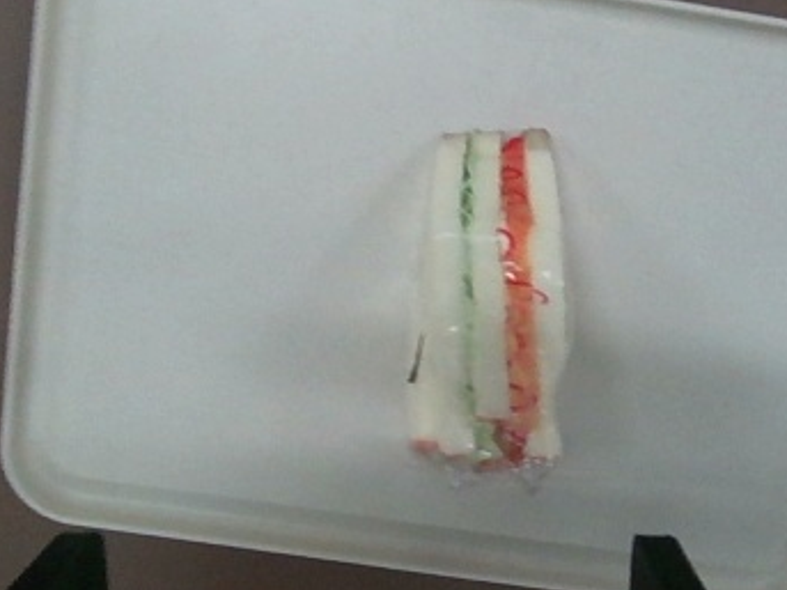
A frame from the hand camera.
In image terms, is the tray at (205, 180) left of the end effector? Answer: Yep
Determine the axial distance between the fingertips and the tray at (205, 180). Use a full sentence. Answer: The remaining forward travel before the fingers are even with the tray at (205, 180) is 9.1 in.
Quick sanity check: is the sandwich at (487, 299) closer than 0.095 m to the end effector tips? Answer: Nope
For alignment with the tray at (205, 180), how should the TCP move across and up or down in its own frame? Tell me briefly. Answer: Go 3.5 in left and 2.0 in up.
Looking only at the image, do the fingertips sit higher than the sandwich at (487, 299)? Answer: Nope.
